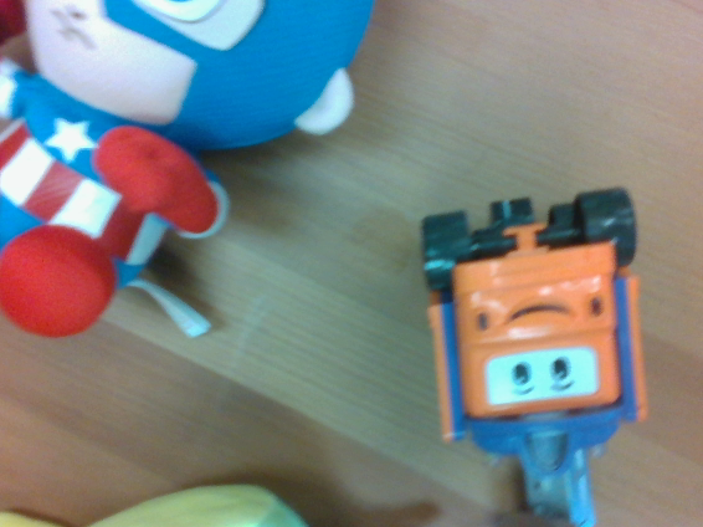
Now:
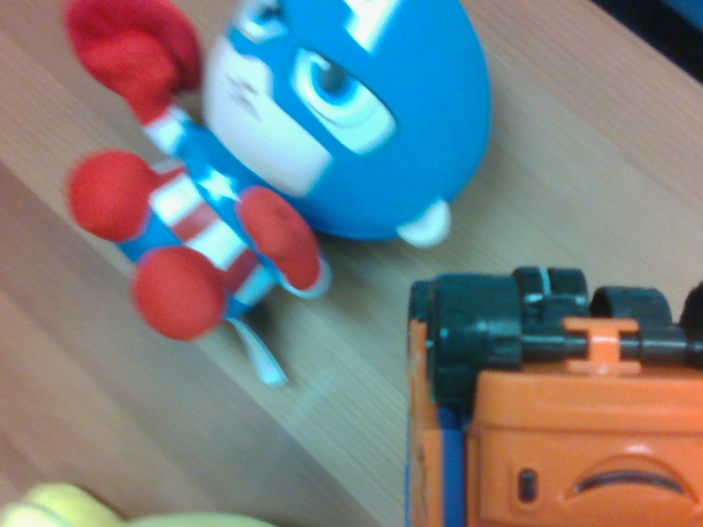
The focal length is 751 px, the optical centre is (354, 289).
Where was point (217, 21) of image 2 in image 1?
out of view
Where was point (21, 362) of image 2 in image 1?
out of view
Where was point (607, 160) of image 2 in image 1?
out of view
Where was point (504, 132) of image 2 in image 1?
out of view
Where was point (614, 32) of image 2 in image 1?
out of view
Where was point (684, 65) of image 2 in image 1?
out of view
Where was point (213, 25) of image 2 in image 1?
out of view
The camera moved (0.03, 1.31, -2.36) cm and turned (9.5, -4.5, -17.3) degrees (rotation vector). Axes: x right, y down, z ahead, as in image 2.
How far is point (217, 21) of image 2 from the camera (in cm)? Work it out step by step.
In image 1: out of view, so can't triangulate
Depth ≈ 30.2 cm
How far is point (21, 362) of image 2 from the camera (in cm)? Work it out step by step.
In image 1: out of view, so can't triangulate
Depth ≈ 29.8 cm
